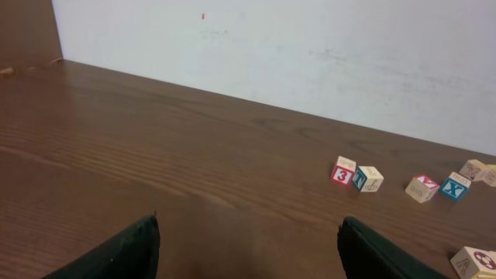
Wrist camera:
how far is the red-faced cube at (345,167) away from the gripper tips
Round it.
approx. 33 centimeters
